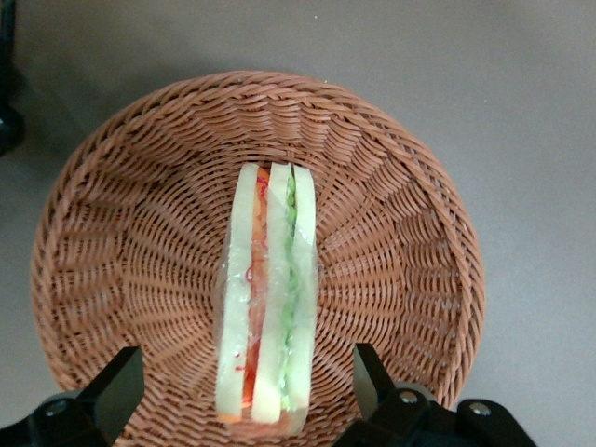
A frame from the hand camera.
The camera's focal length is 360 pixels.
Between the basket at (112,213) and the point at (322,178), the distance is 15.1 cm.
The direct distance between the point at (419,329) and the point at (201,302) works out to 16.2 cm.
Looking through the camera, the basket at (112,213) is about 25.4 cm away.
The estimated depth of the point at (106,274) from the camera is 26.7 cm.
